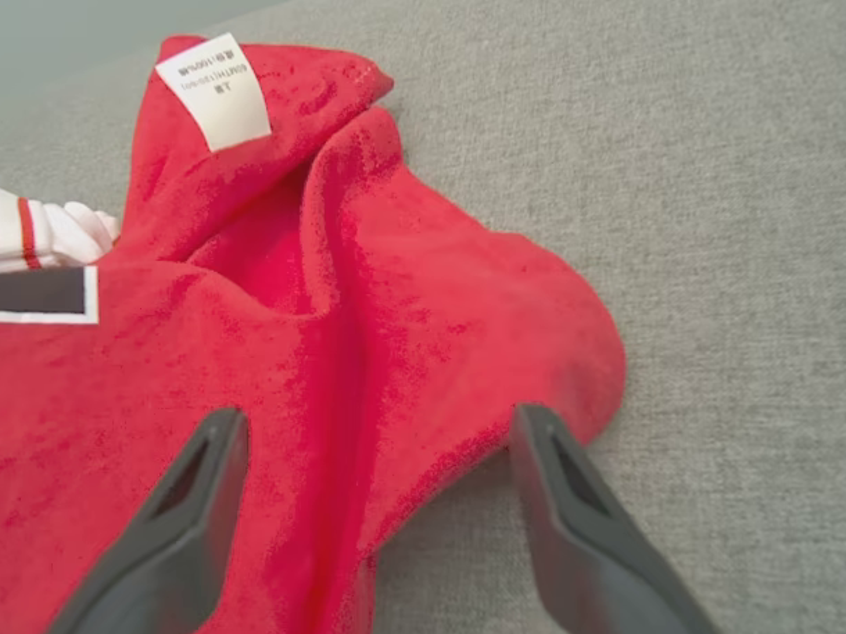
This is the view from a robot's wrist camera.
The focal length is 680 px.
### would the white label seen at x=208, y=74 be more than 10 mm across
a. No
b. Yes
b. Yes

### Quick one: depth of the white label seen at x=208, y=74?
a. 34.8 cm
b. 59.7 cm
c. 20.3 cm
c. 20.3 cm

